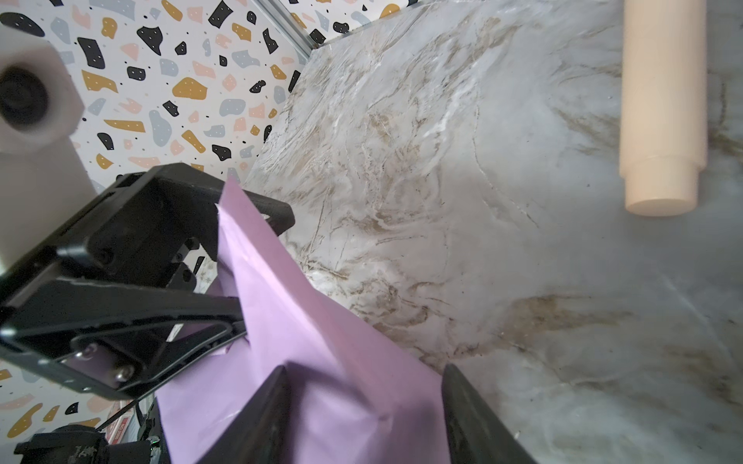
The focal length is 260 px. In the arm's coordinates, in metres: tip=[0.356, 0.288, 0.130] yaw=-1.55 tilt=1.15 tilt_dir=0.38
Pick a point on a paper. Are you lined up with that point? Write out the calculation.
Paper: at (367, 408)
Where the gripper would land if lowered straight down: (363, 377)
Offset right in the image ~ 0.011 m
Offset up in the image ~ -0.008 m
Image right, in the arm's axes = (cos(yaw), sin(yaw)) = (cos(-1.55), sin(-1.55)) = (0.021, -1.000)
Image up, in the arm's axes = (-sin(yaw), cos(yaw)) = (1.000, 0.021)
Move = offset right * image right + offset up * image up = 0.011 * (0.021, -1.000) + (-0.008) * (1.000, 0.021) = (-0.008, -0.011) m
Goal = tip + move = (0.356, 0.288) + (-0.008, -0.011) = (0.348, 0.277) m
Distance to move = sqrt((-0.008)**2 + (-0.011)**2) = 0.014 m
Lined up (within 0.02 m)? 0.014 < 0.02, so yes
